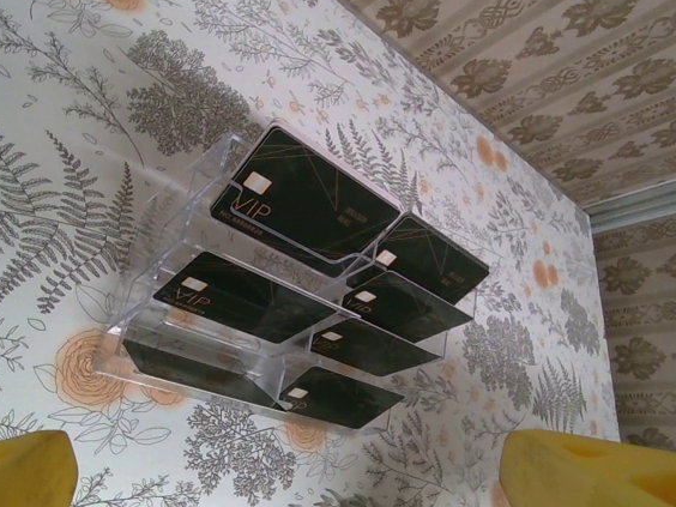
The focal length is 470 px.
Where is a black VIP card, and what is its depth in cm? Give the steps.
Position in the image: (296, 193)
Endpoints: (278, 248), (335, 167)
Apparent size = sqrt((335 - 278)^2 + (248 - 167)^2) = 99 px
Real size ≈ 5.2 cm
Distance from the camera = focal length * real size / apparent size = 470 * 5.2 / 99 = 24.7 cm
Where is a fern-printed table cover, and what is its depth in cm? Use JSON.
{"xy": [65, 103], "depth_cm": 26.2}
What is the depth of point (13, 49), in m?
0.250
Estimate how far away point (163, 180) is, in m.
0.292
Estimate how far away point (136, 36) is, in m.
0.301
